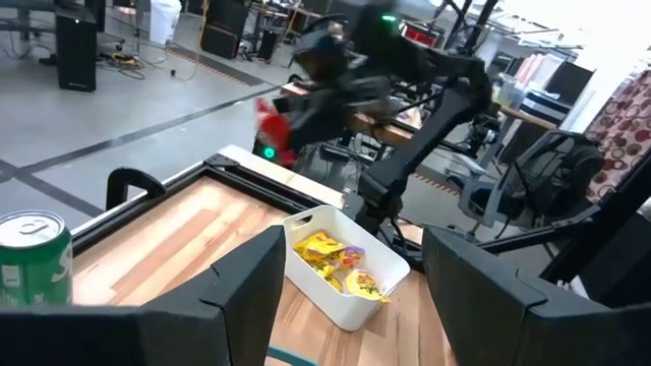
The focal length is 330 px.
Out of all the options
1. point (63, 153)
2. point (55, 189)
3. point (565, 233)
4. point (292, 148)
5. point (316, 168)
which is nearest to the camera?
point (292, 148)

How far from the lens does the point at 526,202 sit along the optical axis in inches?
76.73

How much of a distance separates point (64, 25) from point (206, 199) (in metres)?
2.936

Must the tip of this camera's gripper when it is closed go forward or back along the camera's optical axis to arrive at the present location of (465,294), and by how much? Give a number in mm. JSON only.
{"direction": "back", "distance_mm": 30}

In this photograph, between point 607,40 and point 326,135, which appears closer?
point 326,135

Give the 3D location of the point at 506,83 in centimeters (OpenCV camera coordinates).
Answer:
(184.0, -105.2, 337.4)

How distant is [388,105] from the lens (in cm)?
34.7

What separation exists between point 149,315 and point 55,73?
392.1 cm

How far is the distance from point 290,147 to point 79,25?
320.0cm

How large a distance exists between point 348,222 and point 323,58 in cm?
32.0

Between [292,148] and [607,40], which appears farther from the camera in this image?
[607,40]

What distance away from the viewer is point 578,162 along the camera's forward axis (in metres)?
1.736

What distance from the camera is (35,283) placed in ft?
1.027

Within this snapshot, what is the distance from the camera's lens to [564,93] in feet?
11.814

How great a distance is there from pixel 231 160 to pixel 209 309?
0.741 metres

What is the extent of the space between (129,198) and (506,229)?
6.898 ft

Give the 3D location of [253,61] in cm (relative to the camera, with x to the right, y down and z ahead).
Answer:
(-130.3, -219.8, 580.8)

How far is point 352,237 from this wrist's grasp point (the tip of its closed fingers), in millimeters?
502

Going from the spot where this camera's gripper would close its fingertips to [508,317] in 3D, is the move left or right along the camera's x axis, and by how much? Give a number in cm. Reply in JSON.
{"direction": "right", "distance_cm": 2.6}

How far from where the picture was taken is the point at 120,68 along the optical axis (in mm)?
3603

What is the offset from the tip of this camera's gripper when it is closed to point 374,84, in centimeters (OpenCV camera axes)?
(4.0, -12.6, 23.8)

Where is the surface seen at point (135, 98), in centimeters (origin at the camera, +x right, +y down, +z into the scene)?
(-180.3, -82.6, 307.6)

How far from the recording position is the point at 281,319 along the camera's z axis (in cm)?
46.8

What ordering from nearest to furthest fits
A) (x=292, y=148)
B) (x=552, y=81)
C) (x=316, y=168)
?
(x=292, y=148)
(x=316, y=168)
(x=552, y=81)

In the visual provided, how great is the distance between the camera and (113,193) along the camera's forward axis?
574 millimetres

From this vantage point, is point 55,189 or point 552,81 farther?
point 552,81

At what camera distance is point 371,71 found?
434 millimetres
